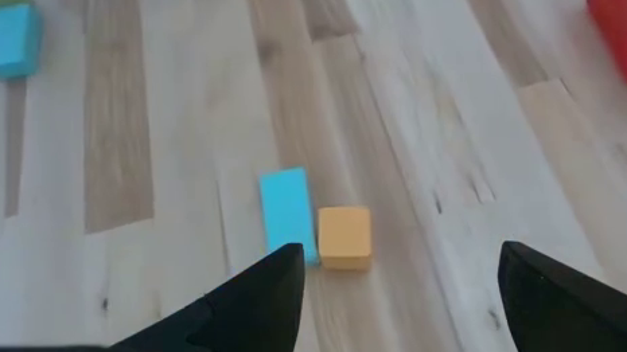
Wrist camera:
Would a right-to-left scan of this photo reach the light-blue cube at (11, 62) before the orange block at (343, 221)?
=> no
Splitting the image with a vertical line between the light-blue block at (285, 203) and the light-blue cube at (11, 62), is the light-blue cube at (11, 62) in the left or right part?
=> left
If a horizontal line sweeps down the photo from its top edge, which would it touch first, the orange block at (343, 221) or the light-blue cube at (11, 62)?
=> the light-blue cube
